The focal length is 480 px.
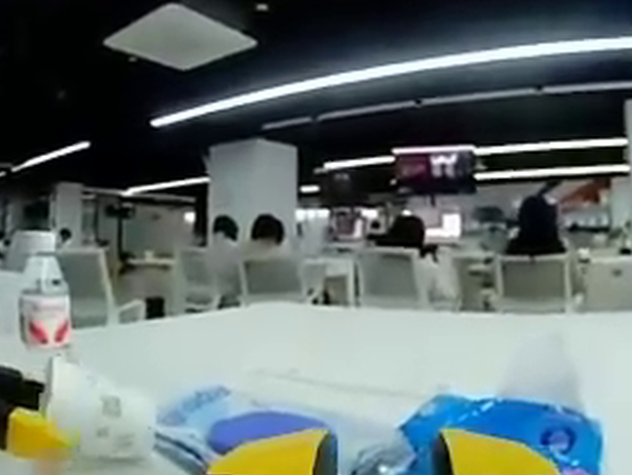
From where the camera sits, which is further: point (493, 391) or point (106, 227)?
point (106, 227)

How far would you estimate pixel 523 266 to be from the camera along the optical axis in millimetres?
2654

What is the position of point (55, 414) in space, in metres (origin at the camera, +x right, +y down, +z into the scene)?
(-0.174, 0.116, 0.272)

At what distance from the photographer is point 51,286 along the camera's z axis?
1.471 ft

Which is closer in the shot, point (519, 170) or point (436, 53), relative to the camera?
point (436, 53)

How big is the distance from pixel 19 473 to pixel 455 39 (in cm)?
443.2

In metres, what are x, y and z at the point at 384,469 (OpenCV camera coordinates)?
(0.038, 0.141, 0.270)

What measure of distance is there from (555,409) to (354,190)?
3.997m

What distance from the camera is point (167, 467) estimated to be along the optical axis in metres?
0.325

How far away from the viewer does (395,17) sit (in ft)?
11.930

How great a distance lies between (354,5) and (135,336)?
133.73 inches

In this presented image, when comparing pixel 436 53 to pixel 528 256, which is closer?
pixel 528 256

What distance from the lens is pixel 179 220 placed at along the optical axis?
535.7 cm

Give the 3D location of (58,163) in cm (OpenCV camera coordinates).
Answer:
(-317.1, -86.0, 528.7)

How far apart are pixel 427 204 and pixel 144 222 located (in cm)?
324.0

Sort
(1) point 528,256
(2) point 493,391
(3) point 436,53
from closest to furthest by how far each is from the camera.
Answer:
(2) point 493,391, (1) point 528,256, (3) point 436,53

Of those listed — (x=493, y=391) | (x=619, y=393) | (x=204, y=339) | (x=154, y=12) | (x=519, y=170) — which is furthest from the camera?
(x=519, y=170)

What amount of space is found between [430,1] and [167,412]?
12.054 ft

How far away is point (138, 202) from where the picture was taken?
17.694ft

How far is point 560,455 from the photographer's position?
0.718ft

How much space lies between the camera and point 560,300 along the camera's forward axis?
2.550 metres

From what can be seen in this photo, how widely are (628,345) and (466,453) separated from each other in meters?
0.672

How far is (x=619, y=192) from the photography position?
4606mm
